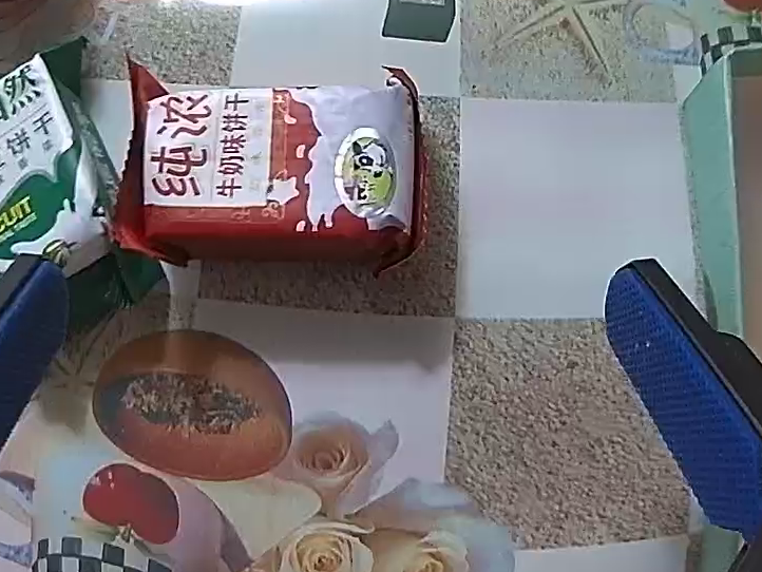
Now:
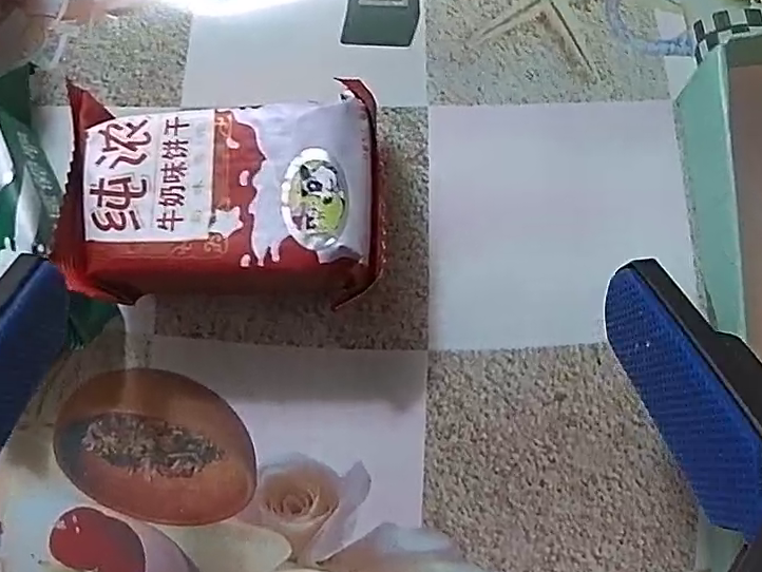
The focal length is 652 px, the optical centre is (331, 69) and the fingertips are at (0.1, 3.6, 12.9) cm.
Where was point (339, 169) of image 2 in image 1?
[388, 147]
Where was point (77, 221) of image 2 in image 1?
[137, 186]
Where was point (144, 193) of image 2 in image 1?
[204, 162]
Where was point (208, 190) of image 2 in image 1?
[266, 161]
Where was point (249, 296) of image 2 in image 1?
[292, 263]
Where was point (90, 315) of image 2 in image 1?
[140, 275]
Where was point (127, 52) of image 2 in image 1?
[178, 32]
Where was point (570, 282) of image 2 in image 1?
[582, 264]
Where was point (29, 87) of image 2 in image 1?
[80, 60]
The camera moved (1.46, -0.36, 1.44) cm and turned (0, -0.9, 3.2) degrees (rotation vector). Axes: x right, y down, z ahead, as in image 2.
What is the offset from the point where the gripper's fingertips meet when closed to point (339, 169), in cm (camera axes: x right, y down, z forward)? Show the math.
In image 1: (388, 147)
Lens distortion: small
With the camera's turn undone = (388, 147) rotated by (0, 0.9, -3.2) degrees = (403, 144)
Disparity in x = 403 - 339 = 64 px
Pixels from centre = 403 - 331 = 72 px
Depth = (focal length * move right - pixels from centre * move ahead) / disparity = (652 * 1.46 - 72 * 1.44) / 64 = (951.92 - 103.68) / 64 = 848.24 / 64 = 13.3 cm
Right of the camera = (x - centre x) * depth / focal length = (339 - 331) * 13.3 / 652 = 0.2 cm
Down from the camera = (y - centre y) * depth / focal length = (169 - 69) * 13.3 / 652 = 2.0 cm
From the fingertips = (right, down, depth) - fingertips = (0.2, 2.0, 13.3) - (0.1, 3.6, 12.9) = (0.1, -1.6, 0.4) cm
Between the fingers? maybe
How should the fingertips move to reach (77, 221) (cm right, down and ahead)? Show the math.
In image 1: (137, 186)
Lens distortion: too large to triangulate
Depth by eye ≈ 13.5 cm
Right of the camera ≈ -5.7 cm
Down from the camera ≈ 3.4 cm
From the fingertips = (right, down, depth) - fingertips = (-5.7, 3.4, 13.5) - (0.1, 3.6, 12.9) = (-5.8, -0.2, 0.6) cm
Between the fingers? no
